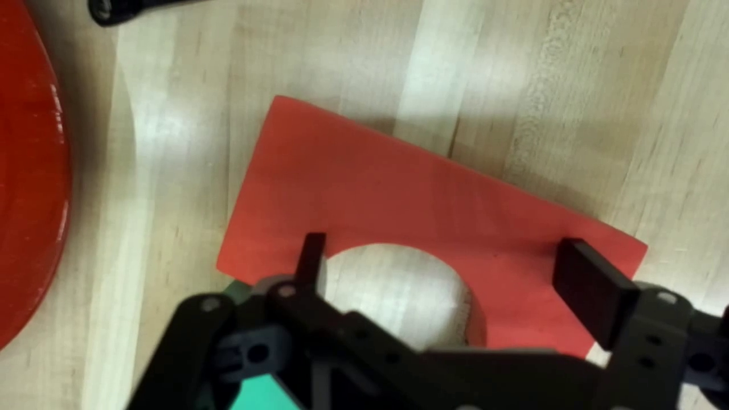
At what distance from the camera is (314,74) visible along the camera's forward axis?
0.189m

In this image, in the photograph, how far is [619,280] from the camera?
12.6 cm

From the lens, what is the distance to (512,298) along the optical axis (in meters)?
0.170

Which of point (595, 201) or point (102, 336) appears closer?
point (595, 201)

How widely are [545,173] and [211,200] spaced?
0.518 ft

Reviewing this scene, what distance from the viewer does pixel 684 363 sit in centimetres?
8.5

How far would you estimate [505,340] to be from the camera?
0.576ft

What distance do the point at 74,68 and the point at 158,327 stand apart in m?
0.134

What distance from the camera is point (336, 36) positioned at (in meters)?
0.185

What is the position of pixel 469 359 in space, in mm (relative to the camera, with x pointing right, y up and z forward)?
(23, -34, 92)

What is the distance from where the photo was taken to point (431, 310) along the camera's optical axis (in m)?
0.205

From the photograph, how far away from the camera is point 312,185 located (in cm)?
16.5

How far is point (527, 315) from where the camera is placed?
0.562 feet

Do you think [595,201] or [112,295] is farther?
[112,295]

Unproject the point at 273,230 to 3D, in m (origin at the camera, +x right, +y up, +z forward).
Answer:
(-0.037, -0.010, 0.169)

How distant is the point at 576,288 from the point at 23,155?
239 millimetres

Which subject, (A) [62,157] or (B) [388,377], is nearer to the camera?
(B) [388,377]

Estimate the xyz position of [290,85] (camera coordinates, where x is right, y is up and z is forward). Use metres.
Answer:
(-0.034, 0.055, 0.191)

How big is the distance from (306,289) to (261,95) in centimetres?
11.2

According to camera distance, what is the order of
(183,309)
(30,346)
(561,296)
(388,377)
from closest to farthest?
(388,377) < (183,309) < (561,296) < (30,346)

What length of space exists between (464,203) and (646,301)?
2.67 inches

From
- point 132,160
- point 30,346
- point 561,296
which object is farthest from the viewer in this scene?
point 30,346
